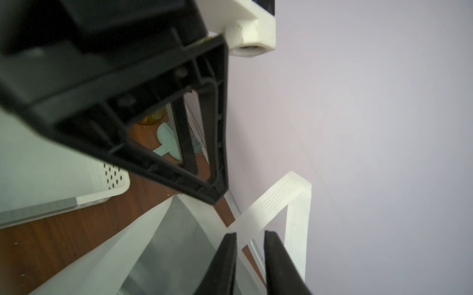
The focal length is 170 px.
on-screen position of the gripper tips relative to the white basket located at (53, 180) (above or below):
below
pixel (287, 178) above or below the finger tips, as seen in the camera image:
above
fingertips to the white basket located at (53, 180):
37.1 cm
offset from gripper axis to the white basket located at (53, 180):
32.4 cm to the left; 8.3 cm down
